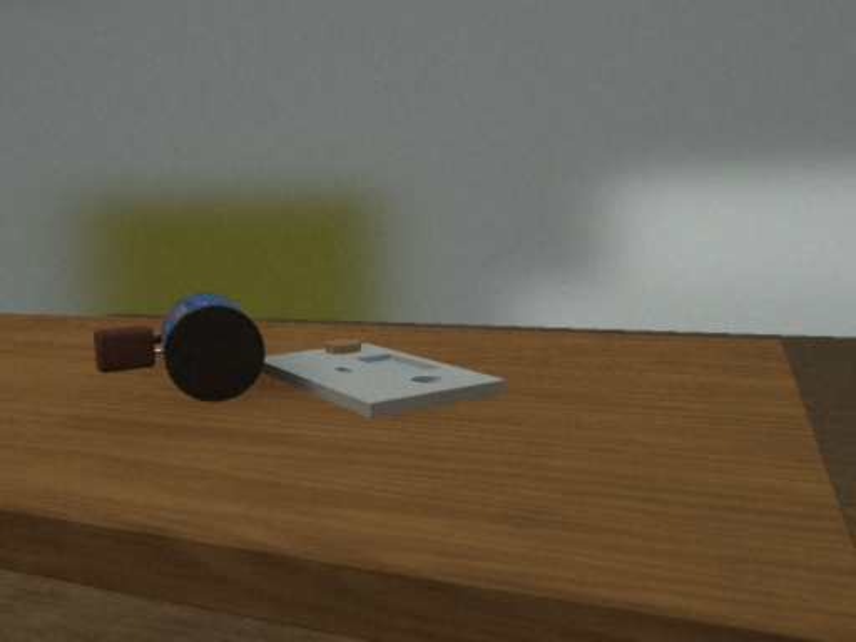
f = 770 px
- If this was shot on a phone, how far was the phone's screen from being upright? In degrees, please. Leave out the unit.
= 8
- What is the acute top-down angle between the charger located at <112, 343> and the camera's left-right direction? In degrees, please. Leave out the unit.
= 32
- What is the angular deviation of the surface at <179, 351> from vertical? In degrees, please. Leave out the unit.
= 0
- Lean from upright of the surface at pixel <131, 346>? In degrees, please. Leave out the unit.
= 0
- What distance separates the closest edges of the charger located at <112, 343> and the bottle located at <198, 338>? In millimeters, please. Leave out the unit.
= 11
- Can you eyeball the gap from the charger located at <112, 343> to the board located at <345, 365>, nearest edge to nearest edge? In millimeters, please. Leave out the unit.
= 76
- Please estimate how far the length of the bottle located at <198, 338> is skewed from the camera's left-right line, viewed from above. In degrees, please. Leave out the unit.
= 70
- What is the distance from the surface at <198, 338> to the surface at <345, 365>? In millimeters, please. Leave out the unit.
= 115
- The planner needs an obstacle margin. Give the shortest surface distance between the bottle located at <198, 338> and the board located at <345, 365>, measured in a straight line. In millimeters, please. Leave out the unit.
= 11
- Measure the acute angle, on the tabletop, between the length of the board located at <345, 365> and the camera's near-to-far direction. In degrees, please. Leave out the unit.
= 33
